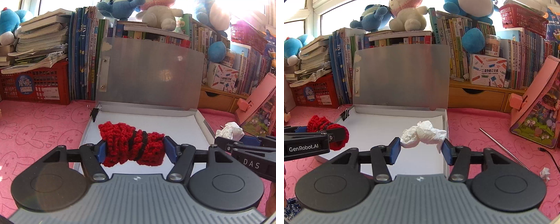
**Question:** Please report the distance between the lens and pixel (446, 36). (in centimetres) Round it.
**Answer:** 37 centimeters.

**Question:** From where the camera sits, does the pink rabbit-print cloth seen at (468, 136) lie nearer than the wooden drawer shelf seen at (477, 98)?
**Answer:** Yes.

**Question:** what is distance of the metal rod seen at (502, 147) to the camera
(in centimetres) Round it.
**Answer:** 26 centimeters.

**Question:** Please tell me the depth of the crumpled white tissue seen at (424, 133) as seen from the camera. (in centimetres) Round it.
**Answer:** 13 centimeters.

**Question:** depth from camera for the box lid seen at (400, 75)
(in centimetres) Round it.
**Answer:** 37 centimeters.

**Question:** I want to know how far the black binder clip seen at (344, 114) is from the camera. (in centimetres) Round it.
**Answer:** 34 centimeters.

